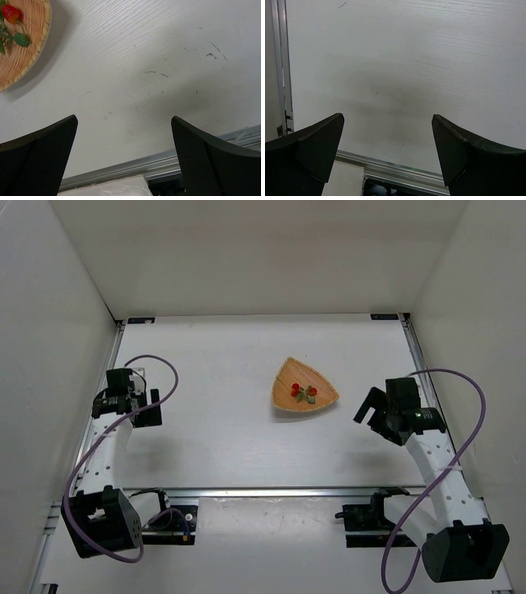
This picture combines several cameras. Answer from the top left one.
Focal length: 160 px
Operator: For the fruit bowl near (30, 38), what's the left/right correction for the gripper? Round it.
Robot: Roughly 15 cm to the left for the fruit bowl near (30, 38).
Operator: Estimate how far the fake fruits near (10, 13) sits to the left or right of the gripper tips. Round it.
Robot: Looks like 17 cm to the left.
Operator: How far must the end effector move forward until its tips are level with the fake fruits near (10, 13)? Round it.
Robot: 17 cm along the approach axis.
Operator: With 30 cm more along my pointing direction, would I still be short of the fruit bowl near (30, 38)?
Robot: nope
